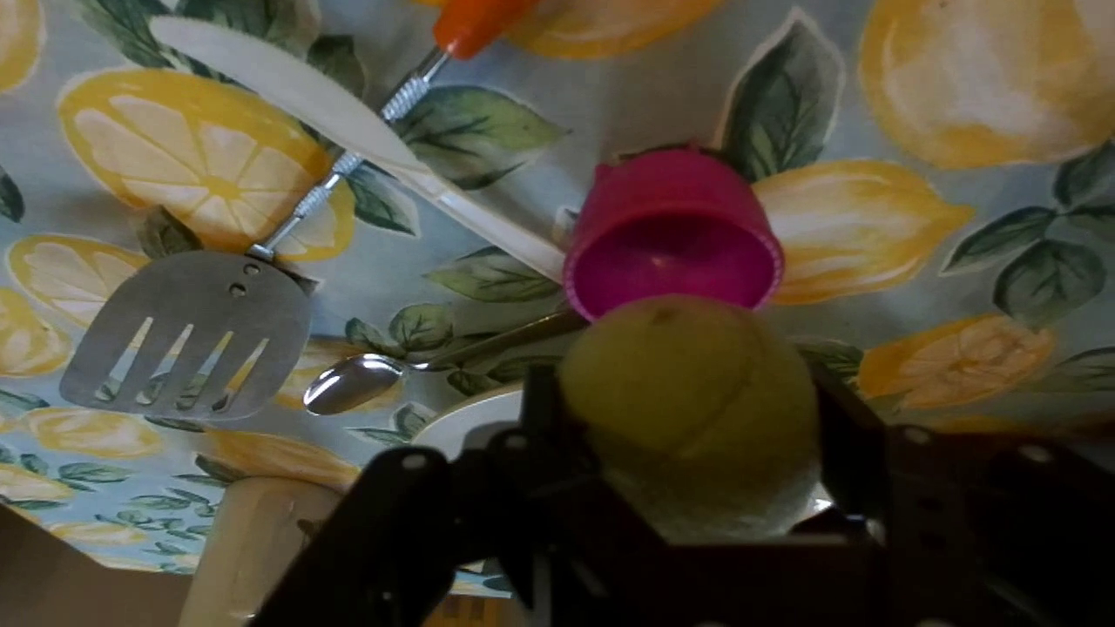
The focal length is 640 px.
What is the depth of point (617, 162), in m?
0.18
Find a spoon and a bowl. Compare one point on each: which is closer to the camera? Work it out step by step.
Spoon: at (353, 384), depth ~ 27.5 cm
Bowl: at (671, 186), depth ~ 16.2 cm
Compare the depths: 16.2 < 27.5
Closer to the camera: bowl
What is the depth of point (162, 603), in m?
1.21
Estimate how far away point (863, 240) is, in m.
0.20
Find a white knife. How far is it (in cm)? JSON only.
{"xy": [348, 123], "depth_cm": 16.5}
